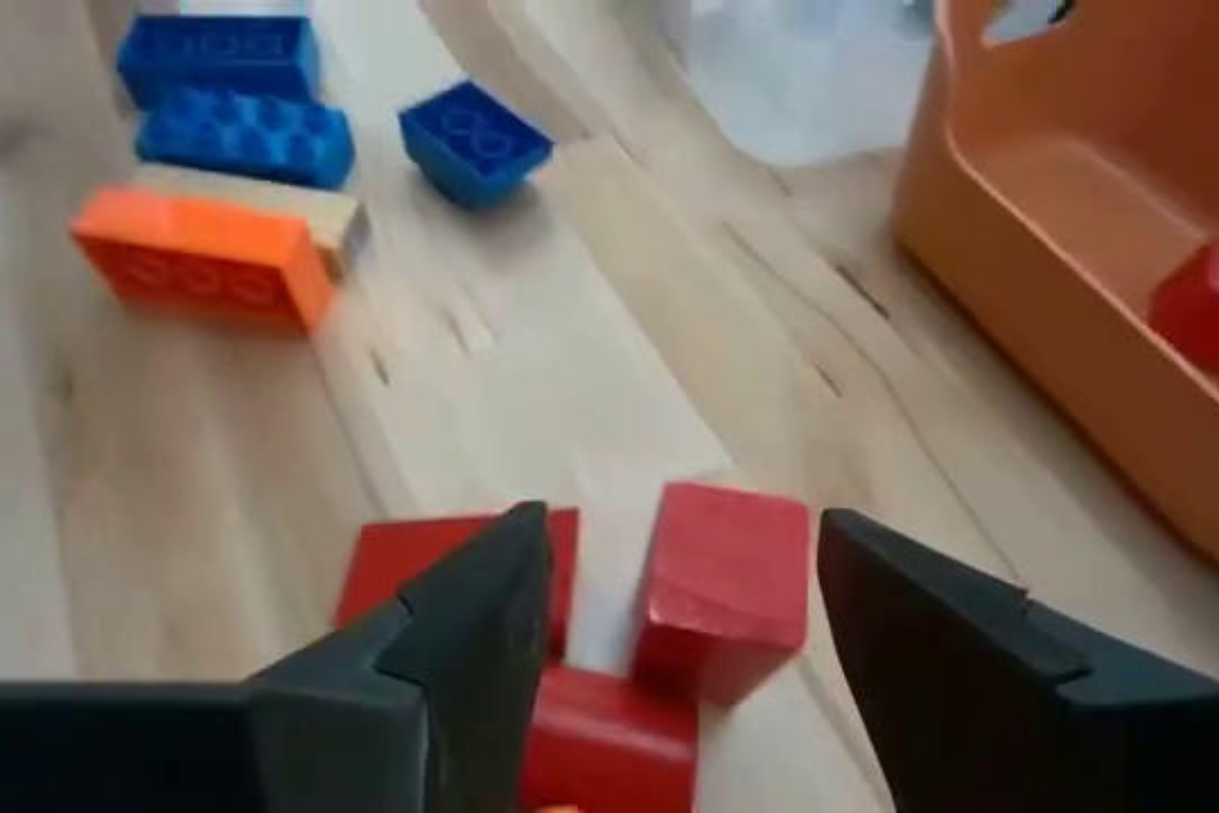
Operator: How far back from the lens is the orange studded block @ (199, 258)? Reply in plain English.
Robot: The photo places the orange studded block @ (199, 258) at a depth of 21.1cm.
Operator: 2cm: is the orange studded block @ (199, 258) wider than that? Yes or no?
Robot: Yes.
